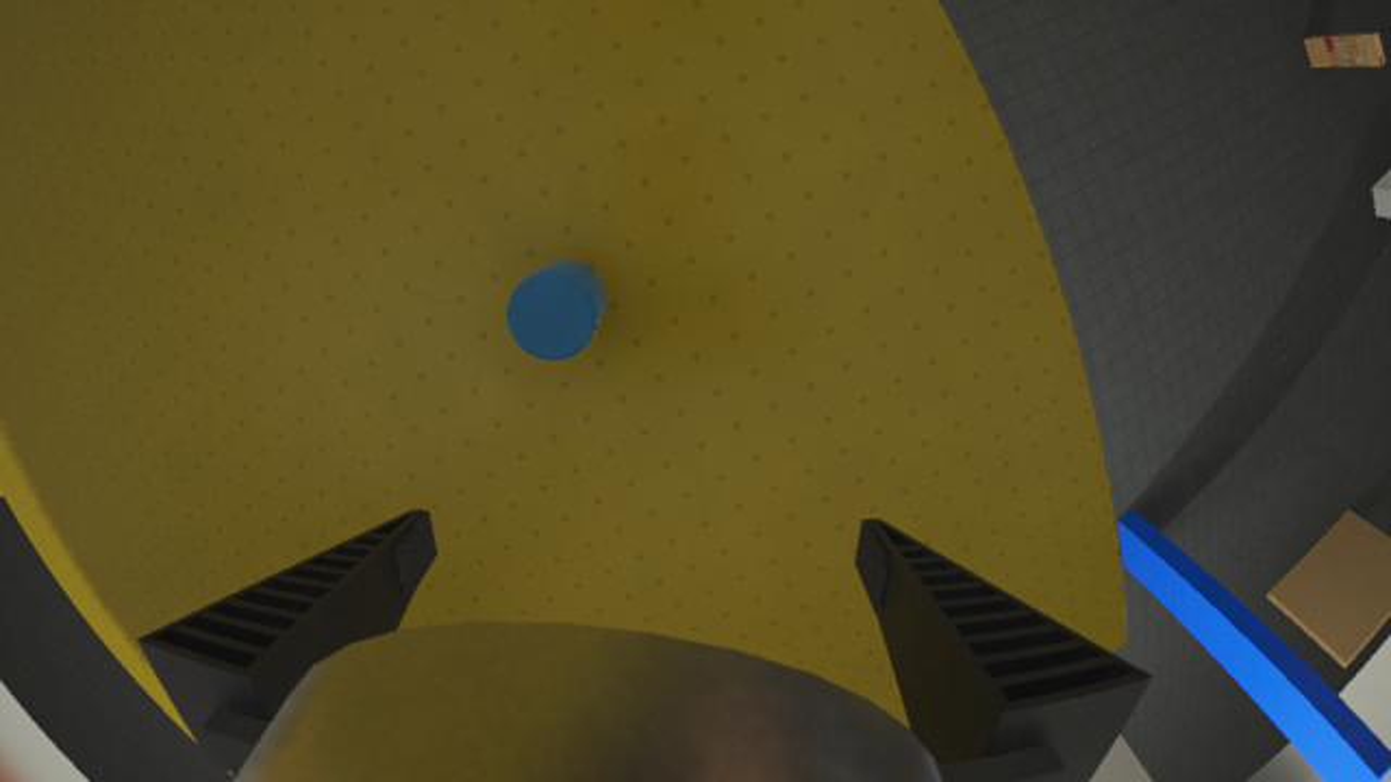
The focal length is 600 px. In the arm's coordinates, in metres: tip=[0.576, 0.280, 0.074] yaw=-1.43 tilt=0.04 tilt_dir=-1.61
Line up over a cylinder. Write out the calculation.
Cylinder: at (557, 309)
Where the gripper would land: (649, 408)
Gap right in the picture ~ -0.025 m
Gap up in the picture ~ 0.041 m
Picture right, in the arm's axes = (cos(yaw), sin(yaw)) = (cos(-1.43), sin(-1.43)) = (0.140, -0.990)
Picture up, in the arm's axes = (-sin(yaw), cos(yaw)) = (0.990, 0.140)
Move = gap right * picture right + gap up * picture up = -0.025 * (0.140, -0.990) + 0.041 * (0.990, 0.140) = (0.037, 0.030) m
New position = tip + move = (0.576, 0.280) + (0.037, 0.030) = (0.613, 0.310) m
Length of the move = sqrt(0.037**2 + 0.030**2) = 0.048 m
Lined up already (within 0.02 m)? 0.048 >= 0.02, so no
